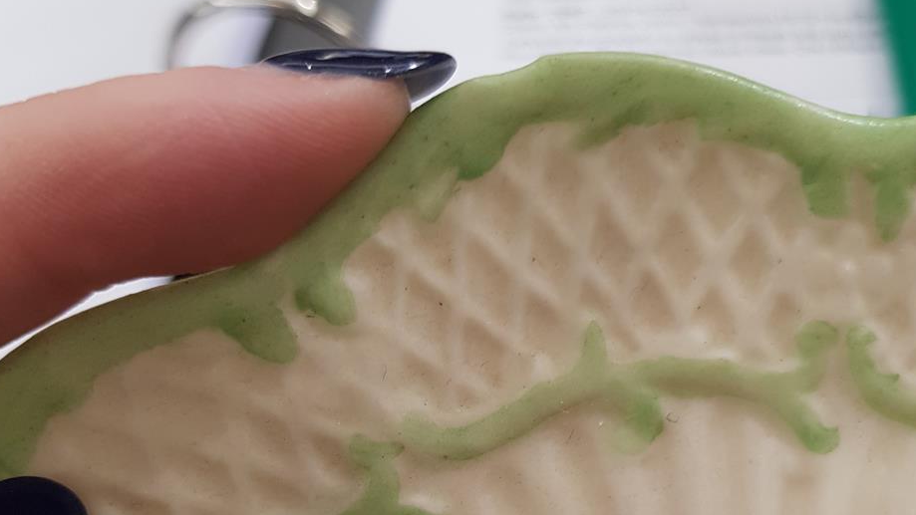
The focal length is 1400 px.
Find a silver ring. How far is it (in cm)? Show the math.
Pixel: (273, 6)
Edges: (180, 15), (347, 13)
Size in the image = √((347 − 180)² + (15 − 13)²) = 167 px
True size ≈ 2.7 cm
Distance = focal length × true size ÷ size in the image = 1400 × 2.7 ÷ 167 = 22.6 cm
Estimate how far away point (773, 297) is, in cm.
14.8
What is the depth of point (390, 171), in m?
0.145
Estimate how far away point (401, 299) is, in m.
0.146
